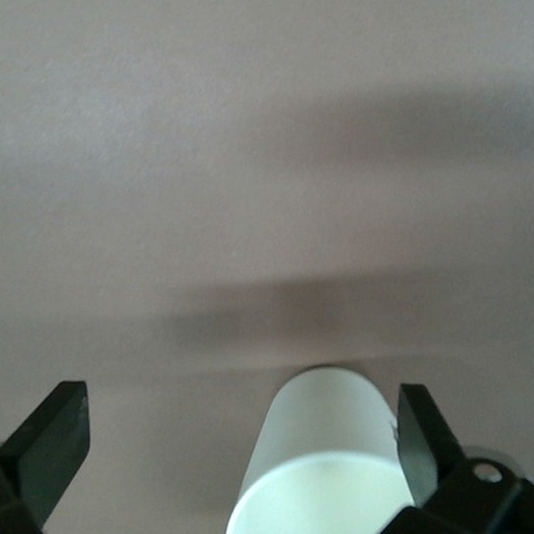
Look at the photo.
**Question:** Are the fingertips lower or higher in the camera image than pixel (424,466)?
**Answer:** higher

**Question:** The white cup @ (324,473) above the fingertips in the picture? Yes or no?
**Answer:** no

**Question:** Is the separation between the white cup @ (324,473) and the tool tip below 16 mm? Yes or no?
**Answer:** no

